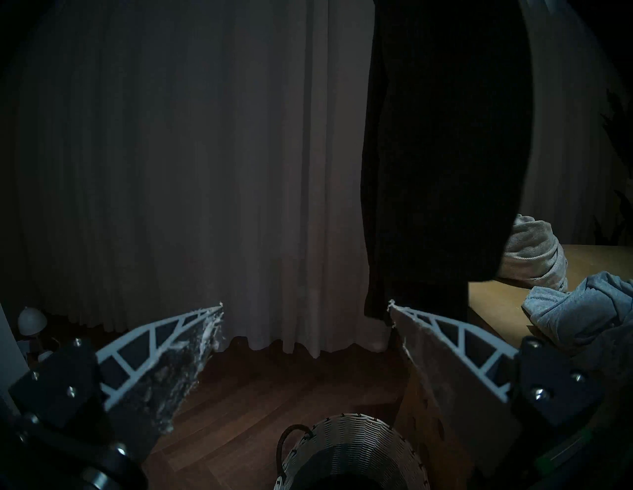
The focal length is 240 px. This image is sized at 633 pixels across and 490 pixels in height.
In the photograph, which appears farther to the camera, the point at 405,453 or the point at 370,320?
the point at 370,320

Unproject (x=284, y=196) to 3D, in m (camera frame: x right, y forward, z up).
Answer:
(-0.118, 1.013, 0.200)

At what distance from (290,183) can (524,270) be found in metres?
0.848

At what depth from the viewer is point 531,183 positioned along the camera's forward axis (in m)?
1.022

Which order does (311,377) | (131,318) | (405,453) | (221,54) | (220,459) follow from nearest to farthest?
(405,453) < (220,459) < (221,54) < (311,377) < (131,318)

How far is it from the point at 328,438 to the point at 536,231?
64.0 cm

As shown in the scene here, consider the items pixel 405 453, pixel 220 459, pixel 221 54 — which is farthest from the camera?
pixel 221 54

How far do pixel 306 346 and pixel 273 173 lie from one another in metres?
0.876

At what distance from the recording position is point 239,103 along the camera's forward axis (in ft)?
3.026

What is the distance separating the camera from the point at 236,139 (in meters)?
0.964

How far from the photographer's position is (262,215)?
41.17 inches

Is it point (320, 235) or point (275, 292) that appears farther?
point (275, 292)

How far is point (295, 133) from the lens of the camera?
3.101ft

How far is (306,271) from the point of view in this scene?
1.116 metres

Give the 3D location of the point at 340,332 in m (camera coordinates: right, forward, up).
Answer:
(0.141, 1.212, -0.453)

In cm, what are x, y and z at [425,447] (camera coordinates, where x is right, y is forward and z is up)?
(26.1, 46.8, -47.1)

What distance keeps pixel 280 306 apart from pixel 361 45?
3.996ft

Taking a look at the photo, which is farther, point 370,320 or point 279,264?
point 370,320

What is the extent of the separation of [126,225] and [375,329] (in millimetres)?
1326

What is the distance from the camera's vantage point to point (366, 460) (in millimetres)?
566

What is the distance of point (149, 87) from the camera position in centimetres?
87.8

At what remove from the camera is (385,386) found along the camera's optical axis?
3.337 ft

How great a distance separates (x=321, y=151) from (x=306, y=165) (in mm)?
84
